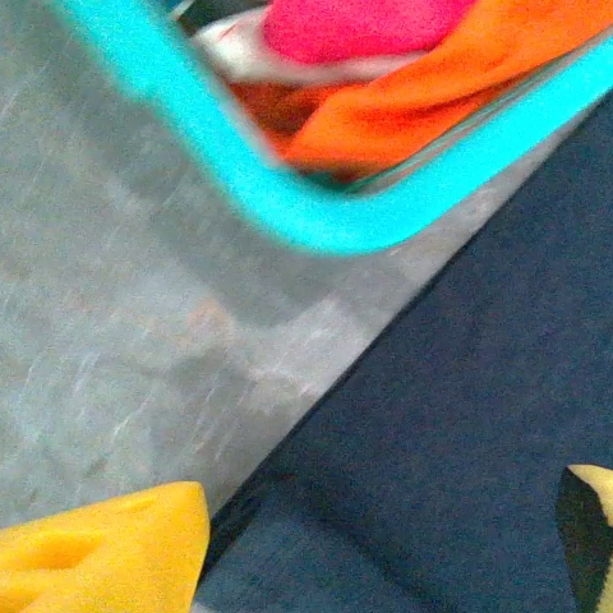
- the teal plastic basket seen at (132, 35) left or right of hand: left
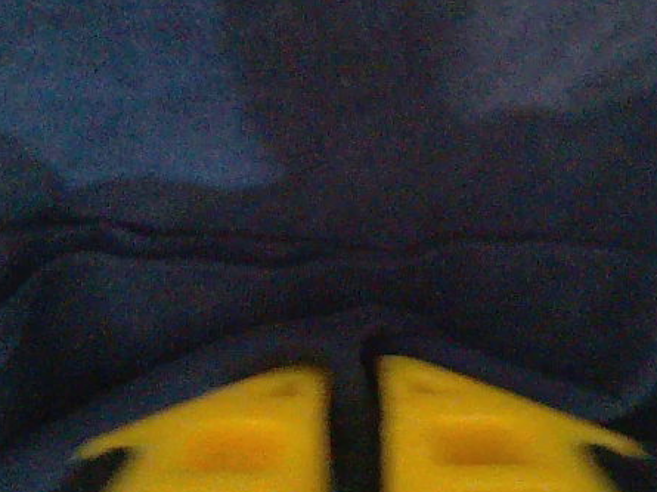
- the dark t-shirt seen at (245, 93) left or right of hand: left
